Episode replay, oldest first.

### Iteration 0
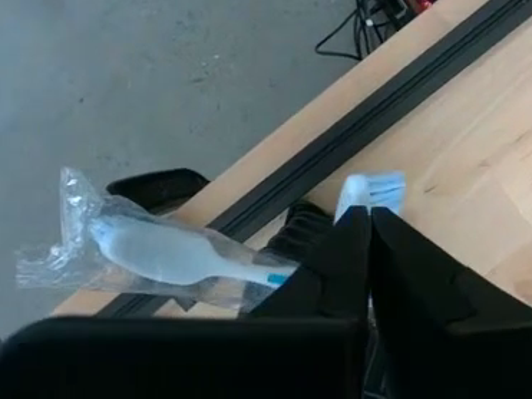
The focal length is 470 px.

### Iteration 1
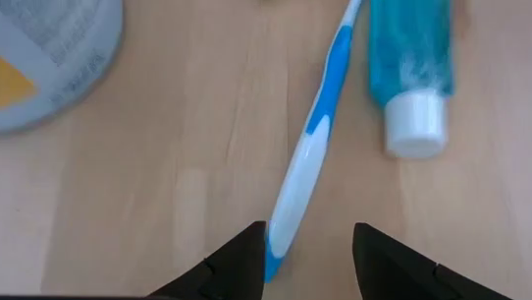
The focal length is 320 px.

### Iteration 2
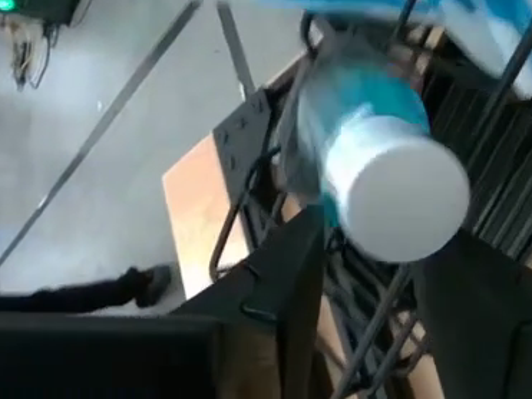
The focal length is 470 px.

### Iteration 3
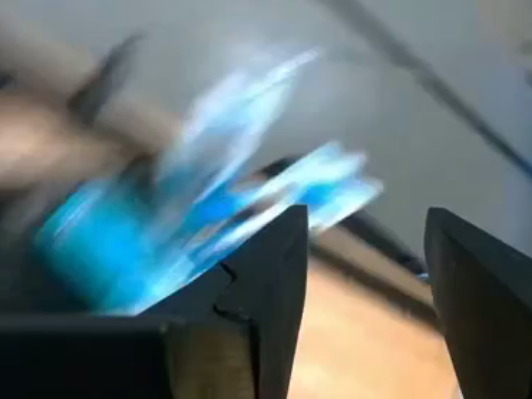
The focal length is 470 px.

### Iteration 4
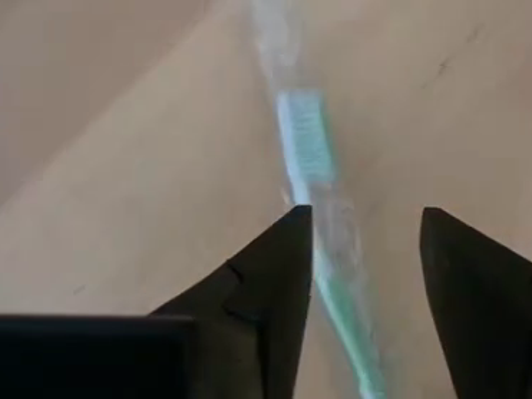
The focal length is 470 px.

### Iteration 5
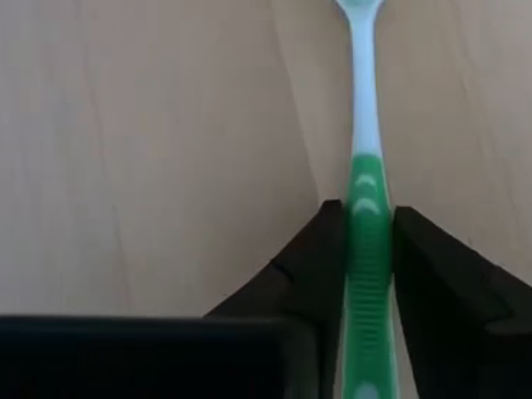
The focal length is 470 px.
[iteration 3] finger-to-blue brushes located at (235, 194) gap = 14.8 cm
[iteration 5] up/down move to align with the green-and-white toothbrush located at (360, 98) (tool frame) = up by 3.3 cm
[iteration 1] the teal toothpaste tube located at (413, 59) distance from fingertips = 8.3 cm
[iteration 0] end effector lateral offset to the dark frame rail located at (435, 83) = right by 4.9 cm
